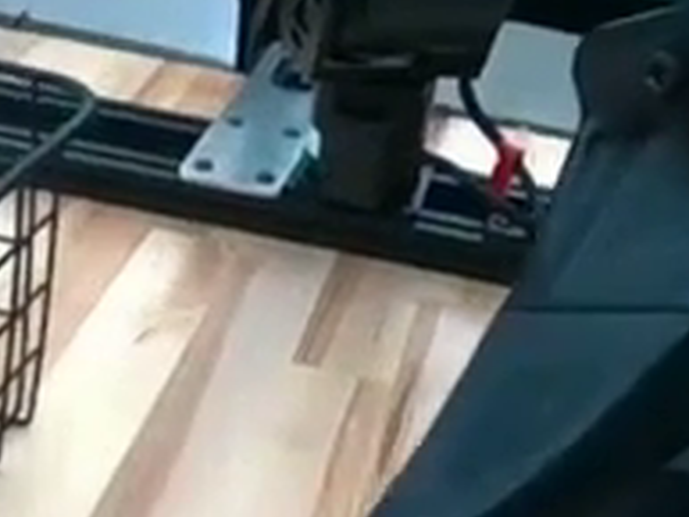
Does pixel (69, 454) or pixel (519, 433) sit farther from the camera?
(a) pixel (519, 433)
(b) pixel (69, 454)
(b)
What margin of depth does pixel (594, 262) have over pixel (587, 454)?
2.1 centimeters.
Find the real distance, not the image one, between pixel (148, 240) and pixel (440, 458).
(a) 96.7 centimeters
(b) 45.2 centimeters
(b)
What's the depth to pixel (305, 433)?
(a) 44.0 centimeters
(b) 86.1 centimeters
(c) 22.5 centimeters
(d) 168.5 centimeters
(a)
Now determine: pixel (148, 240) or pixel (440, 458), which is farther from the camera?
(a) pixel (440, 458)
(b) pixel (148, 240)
(b)
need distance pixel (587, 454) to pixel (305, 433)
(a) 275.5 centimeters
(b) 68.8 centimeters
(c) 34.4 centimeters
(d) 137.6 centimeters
(c)
